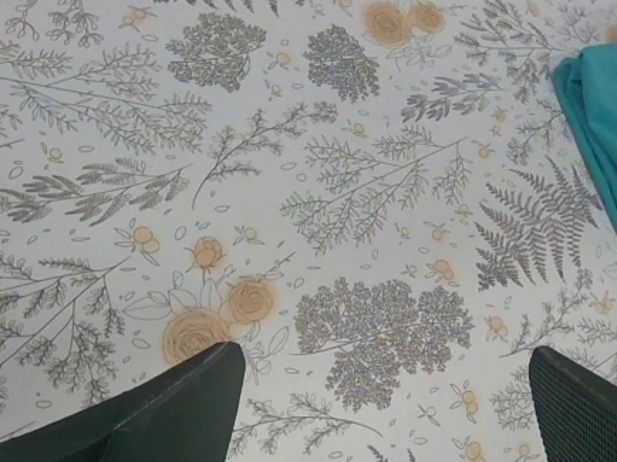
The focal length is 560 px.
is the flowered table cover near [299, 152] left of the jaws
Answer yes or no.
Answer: Yes
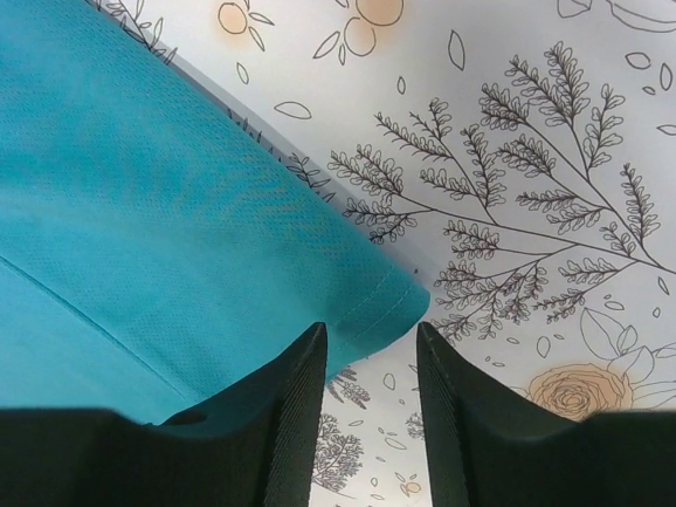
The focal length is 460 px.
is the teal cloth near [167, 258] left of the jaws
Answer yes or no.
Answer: Yes
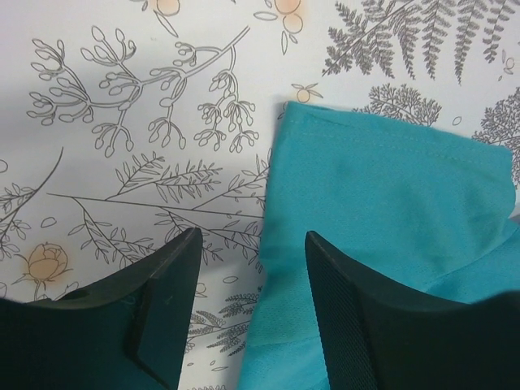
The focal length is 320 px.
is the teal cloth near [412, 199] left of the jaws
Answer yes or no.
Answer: No
